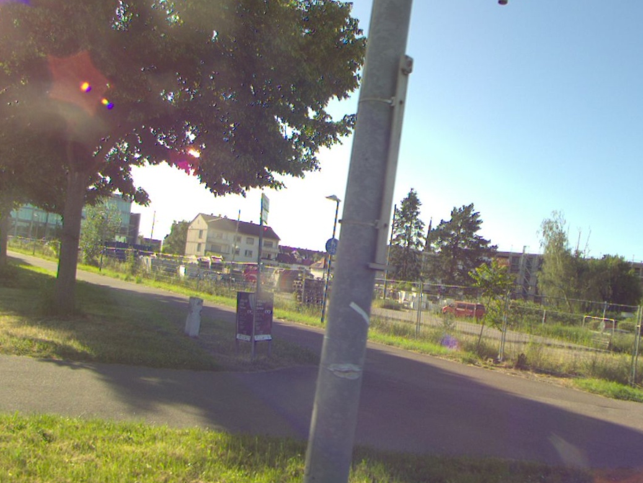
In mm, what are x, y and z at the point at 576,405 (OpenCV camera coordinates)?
(4540, 2798, 10506)

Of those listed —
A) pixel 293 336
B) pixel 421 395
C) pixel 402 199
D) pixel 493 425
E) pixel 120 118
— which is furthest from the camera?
pixel 293 336

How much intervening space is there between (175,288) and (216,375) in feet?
90.1

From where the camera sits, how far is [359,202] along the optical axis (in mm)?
2596

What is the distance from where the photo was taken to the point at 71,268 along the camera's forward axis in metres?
13.5

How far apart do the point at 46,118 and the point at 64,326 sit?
13.6 ft

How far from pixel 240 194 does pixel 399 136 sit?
1019 centimetres

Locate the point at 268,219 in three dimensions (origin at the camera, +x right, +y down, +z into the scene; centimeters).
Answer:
(-102, -40, 1197)

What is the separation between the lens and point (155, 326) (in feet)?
47.2

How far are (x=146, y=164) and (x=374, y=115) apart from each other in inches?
533

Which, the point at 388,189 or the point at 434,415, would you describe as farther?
the point at 434,415

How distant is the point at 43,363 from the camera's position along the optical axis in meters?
8.57

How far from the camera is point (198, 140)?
14.1 meters

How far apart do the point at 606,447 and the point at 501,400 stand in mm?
2802

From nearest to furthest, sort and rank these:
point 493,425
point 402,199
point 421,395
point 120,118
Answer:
point 402,199 → point 493,425 → point 421,395 → point 120,118

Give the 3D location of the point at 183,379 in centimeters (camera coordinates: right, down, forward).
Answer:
(-197, 190, 870)

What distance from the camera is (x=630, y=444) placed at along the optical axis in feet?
26.2

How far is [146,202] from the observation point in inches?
626

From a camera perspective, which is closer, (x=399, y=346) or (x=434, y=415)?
(x=434, y=415)

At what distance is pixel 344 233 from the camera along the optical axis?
2599mm

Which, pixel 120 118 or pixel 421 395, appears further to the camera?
pixel 120 118

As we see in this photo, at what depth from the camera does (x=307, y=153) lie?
12615 millimetres

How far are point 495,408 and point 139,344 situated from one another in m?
6.45
